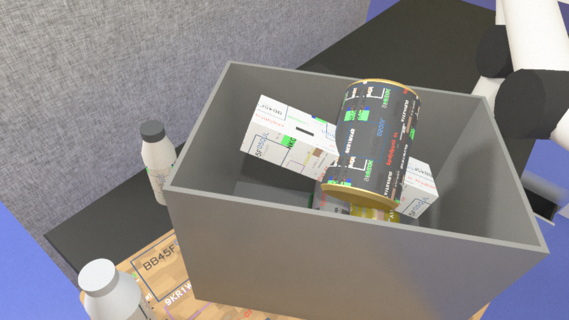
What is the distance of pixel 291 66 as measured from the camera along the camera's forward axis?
3.754 feet

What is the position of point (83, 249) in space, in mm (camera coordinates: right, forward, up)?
(-273, 474, -122)

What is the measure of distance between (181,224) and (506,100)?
1.474 feet

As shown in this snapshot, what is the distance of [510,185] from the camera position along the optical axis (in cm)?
31.6

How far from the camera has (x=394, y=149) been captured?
0.305m

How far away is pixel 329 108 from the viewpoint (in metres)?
0.438

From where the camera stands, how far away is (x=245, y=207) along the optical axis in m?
0.279

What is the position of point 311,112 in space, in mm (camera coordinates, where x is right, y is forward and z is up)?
(34, 447, 60)

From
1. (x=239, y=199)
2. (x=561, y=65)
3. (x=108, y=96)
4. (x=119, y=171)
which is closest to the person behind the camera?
(x=239, y=199)

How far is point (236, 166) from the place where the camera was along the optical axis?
544 mm

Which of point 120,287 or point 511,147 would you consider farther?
point 511,147

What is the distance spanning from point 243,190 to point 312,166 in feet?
0.823

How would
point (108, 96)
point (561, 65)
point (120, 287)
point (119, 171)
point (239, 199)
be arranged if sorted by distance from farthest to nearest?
point (119, 171) > point (108, 96) > point (561, 65) > point (120, 287) > point (239, 199)

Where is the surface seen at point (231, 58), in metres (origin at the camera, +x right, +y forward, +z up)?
(-0.135, 0.890, 0.258)

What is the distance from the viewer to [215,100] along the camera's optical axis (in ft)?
1.225

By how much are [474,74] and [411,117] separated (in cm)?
65.8

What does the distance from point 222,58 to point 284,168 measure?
0.450 m

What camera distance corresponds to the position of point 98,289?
0.298m

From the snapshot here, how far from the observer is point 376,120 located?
30.8cm

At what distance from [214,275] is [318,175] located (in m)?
0.162

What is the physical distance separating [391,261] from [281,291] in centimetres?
13.6

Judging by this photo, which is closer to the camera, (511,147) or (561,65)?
(561,65)
